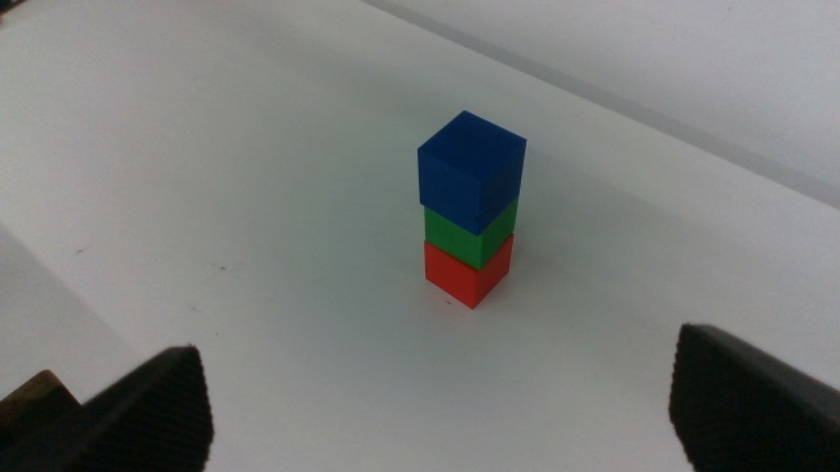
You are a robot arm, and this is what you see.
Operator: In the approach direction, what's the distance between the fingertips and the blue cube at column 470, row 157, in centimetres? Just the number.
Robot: 25.2
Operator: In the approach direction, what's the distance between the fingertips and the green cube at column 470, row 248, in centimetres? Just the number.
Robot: 28.2
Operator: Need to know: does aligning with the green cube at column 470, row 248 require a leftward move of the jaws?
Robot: Nope
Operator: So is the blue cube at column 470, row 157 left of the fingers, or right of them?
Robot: right
